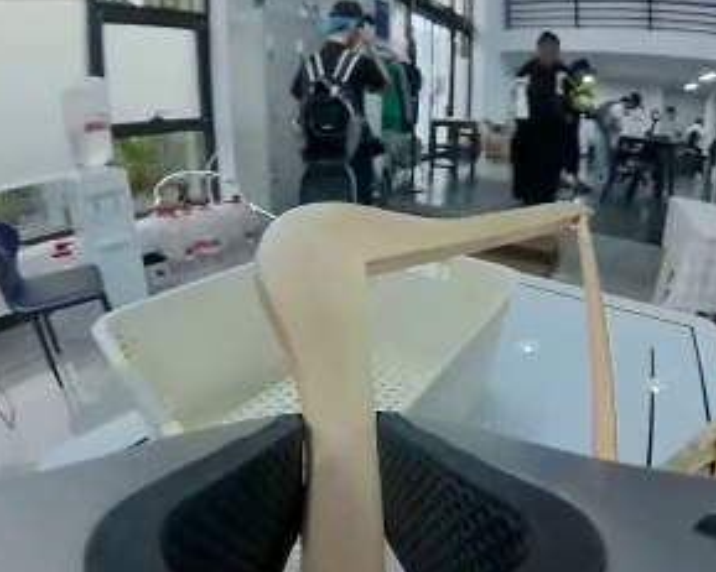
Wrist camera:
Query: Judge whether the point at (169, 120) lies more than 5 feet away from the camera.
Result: yes
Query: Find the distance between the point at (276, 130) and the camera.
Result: 8 feet, roughly.
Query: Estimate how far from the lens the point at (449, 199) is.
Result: Its depth is about 12 feet.
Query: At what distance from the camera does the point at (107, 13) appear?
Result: About 6 feet from the camera.
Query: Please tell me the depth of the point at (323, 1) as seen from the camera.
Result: Roughly 10 feet.
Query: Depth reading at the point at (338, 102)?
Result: About 6 feet.
